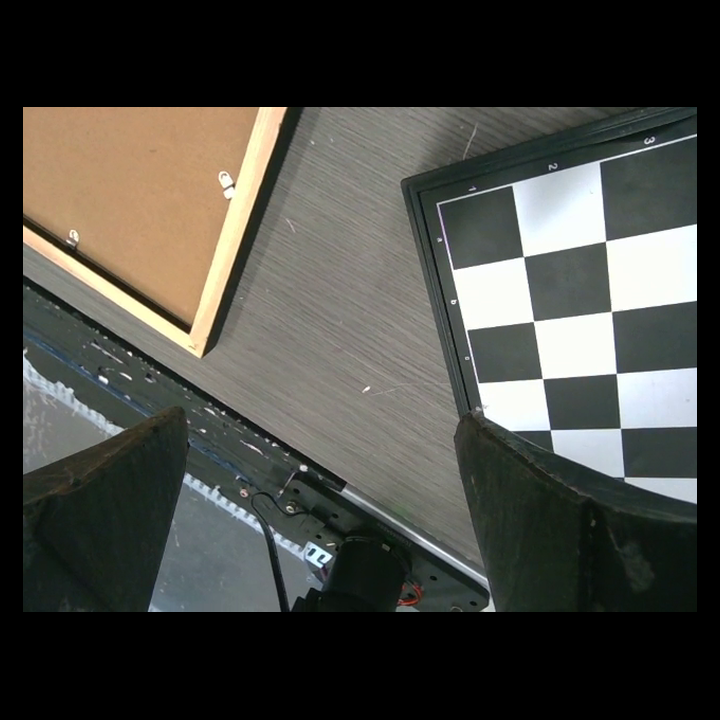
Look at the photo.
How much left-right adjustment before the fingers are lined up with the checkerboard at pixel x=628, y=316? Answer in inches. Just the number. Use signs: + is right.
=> +5.8
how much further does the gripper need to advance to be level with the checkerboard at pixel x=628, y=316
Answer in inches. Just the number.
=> 3.0
